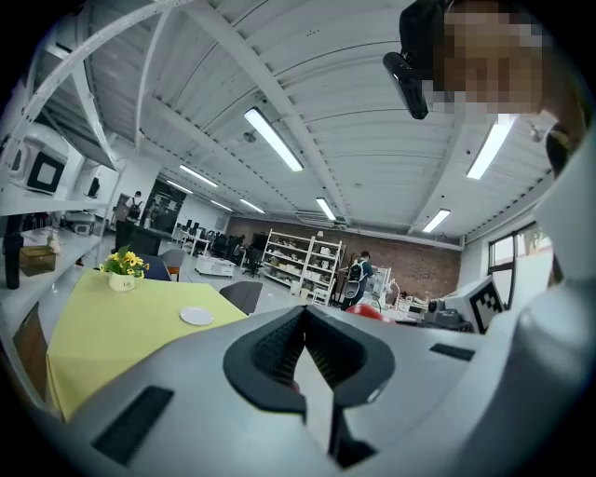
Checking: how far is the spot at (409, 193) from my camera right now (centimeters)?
It's roughly 241.0 cm from the lens.
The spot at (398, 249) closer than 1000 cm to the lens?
yes
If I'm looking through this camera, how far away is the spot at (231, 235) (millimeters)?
The spot at (231, 235) sits about 5293 mm away.
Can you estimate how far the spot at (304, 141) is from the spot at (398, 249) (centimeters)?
Close to 423.3 cm.
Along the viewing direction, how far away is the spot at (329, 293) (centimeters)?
The depth is 400.5 cm.
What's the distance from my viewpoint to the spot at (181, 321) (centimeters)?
Roughly 42.3 cm.
